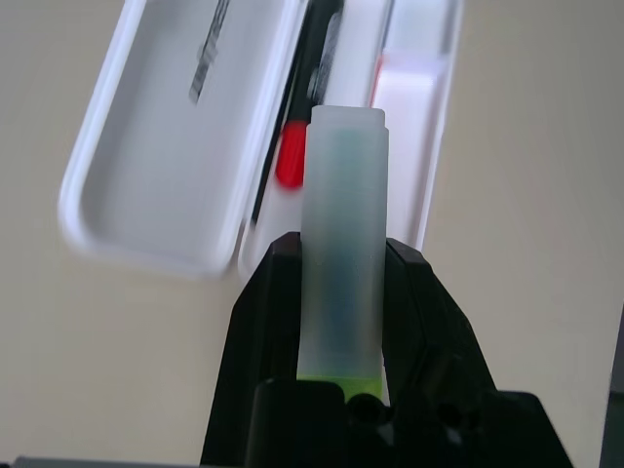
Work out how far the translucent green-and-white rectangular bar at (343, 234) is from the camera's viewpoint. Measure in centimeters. 10.8
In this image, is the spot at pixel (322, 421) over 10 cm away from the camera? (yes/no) No
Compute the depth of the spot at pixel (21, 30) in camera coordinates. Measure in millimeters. 274
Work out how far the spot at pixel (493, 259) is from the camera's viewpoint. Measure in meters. 0.182
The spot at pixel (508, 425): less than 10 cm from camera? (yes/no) Yes
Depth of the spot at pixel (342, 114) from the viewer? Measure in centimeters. 11.1
